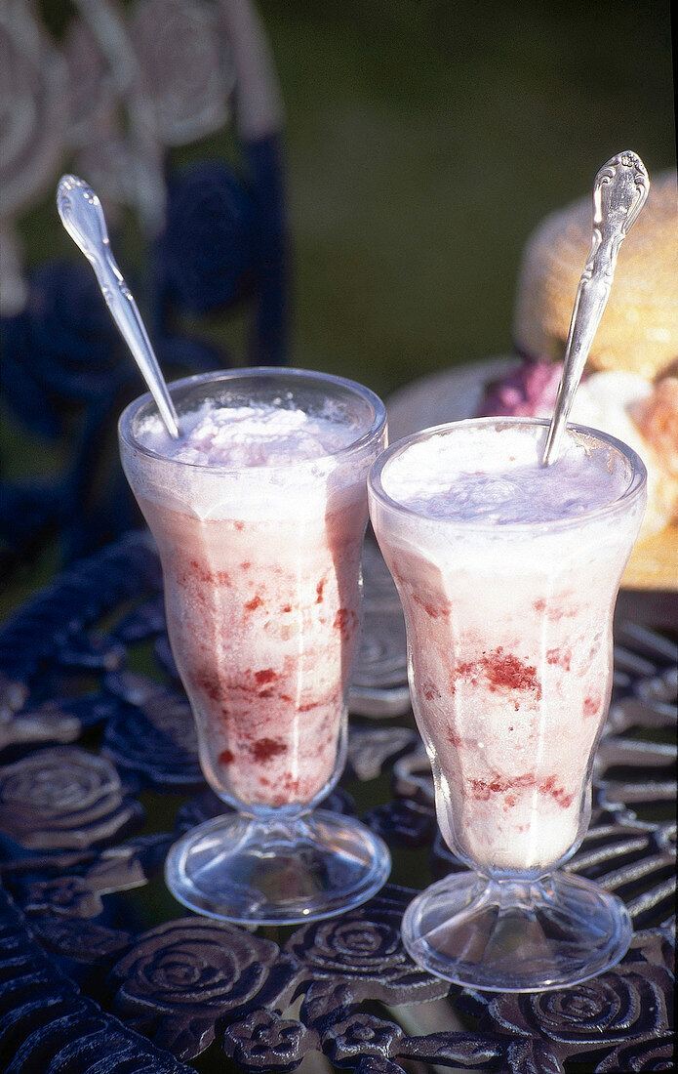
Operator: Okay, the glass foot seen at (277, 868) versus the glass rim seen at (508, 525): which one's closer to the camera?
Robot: the glass rim
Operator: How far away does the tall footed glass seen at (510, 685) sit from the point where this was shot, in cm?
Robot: 57.7 centimetres
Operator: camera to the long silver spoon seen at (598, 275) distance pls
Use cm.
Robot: 57.8 centimetres
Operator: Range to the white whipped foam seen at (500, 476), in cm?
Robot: 59.4 centimetres
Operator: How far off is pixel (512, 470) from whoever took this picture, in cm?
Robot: 59.8 centimetres
